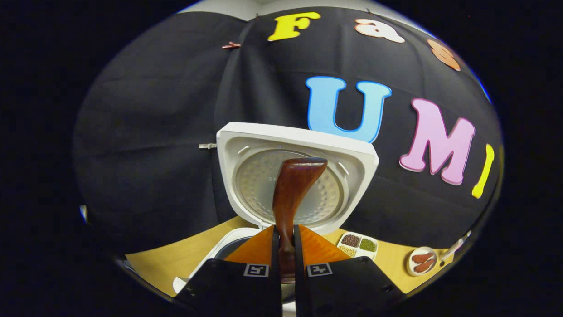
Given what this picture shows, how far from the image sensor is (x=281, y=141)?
0.17 m

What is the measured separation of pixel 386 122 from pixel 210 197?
101.5 centimetres

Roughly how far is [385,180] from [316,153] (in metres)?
0.45

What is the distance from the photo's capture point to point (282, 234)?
11.0cm

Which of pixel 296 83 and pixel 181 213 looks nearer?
pixel 296 83

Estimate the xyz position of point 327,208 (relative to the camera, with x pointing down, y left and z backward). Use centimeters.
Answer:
(9.2, -7.4, -21.4)

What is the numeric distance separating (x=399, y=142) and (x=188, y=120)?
1099 millimetres

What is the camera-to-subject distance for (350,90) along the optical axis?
1.493 ft

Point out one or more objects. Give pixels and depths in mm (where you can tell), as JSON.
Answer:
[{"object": "open lid", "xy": [254, 178], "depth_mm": 226}, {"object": "spoon handle", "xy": [291, 194], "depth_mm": 99}, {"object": "small plate", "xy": [420, 261]}]

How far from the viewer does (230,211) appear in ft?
2.58

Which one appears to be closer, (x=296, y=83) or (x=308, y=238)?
(x=308, y=238)

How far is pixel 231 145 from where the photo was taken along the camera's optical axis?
7.70 inches

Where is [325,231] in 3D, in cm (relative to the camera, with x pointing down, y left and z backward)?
(15.7, -8.3, -23.2)

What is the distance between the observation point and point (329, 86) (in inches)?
18.70

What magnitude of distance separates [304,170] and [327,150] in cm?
7.9

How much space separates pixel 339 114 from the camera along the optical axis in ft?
1.61

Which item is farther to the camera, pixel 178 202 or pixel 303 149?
pixel 178 202

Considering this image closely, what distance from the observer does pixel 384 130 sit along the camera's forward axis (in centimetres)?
41.0
